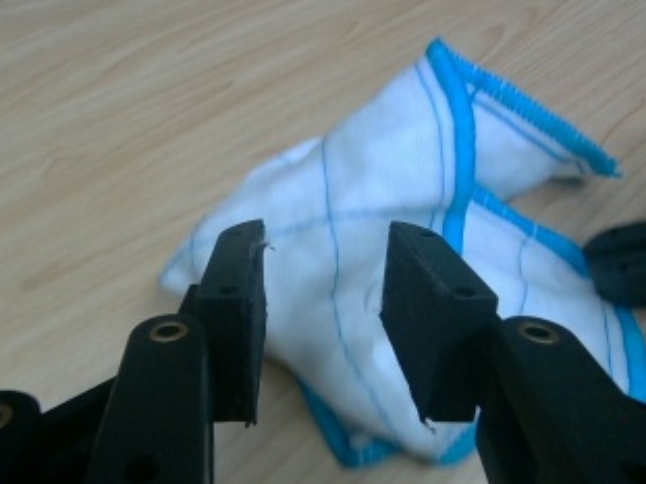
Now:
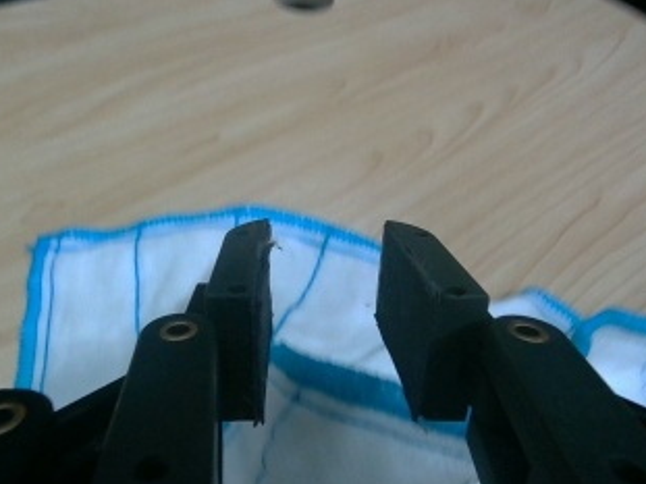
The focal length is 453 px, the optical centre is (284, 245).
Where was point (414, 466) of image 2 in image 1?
hidden
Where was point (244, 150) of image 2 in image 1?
[259, 92]
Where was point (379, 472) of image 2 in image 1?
hidden
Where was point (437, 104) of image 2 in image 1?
[455, 31]
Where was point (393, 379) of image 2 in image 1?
hidden
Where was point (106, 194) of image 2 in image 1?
[124, 144]
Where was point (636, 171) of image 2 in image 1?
out of view
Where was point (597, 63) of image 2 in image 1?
out of view
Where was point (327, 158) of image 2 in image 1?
[345, 91]
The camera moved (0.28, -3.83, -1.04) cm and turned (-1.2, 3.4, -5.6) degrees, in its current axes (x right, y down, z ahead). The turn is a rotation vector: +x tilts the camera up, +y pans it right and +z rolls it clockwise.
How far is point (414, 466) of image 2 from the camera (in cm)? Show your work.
Same point in image 1: hidden, so can't triangulate
Depth ~ 17.3 cm
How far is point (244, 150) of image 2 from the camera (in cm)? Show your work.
Same point in image 1: (259, 92)
Lens distortion: small
With the camera's turn undone = (259, 92) rotated by (1.2, -3.4, 5.6) degrees = (247, 78)
Disparity in y = 78 - 150 = -72 px
Pixels from centre = 78 - 245 = -167 px
Depth = (focal length * move down - pixels from centre * move ahead) / disparity = (453 * (-3.83) - (-167) * (-1.04)) / (-72) = (-1734.99 - 173.68) / (-72) = -1908.67 / (-72) = 26.5 cm
